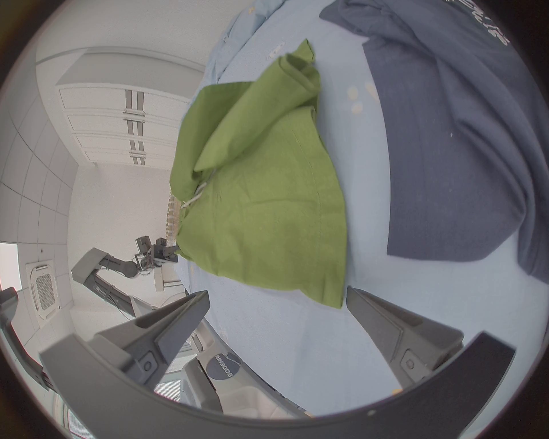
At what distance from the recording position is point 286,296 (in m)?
0.139

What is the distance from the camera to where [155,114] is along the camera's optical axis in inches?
39.43

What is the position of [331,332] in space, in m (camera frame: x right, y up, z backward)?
(0.047, -0.093, -0.099)

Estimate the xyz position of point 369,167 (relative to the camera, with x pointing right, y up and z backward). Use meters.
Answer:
(0.066, 0.036, -0.088)

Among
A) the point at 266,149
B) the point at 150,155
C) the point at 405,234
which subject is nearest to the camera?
the point at 405,234

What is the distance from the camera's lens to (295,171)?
13.1 centimetres

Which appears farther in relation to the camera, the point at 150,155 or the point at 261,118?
the point at 150,155

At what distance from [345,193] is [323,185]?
1.9cm

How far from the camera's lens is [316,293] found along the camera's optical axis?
10.3cm

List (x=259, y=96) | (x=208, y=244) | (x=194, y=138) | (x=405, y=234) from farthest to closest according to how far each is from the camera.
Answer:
(x=208, y=244) → (x=194, y=138) → (x=259, y=96) → (x=405, y=234)

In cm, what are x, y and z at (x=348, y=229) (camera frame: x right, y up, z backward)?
(5.4, -0.6, -9.8)

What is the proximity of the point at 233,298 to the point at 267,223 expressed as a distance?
0.514 ft

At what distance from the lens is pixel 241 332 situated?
0.207m

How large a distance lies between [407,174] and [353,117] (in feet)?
0.203

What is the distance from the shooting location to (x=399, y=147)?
0.229ft

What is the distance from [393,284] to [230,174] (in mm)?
248

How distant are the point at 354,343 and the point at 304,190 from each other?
0.131m

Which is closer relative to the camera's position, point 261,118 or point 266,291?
point 261,118

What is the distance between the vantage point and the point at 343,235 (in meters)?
0.097

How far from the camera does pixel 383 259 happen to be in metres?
0.079

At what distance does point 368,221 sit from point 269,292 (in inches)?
5.00

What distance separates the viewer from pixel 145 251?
45.1 centimetres
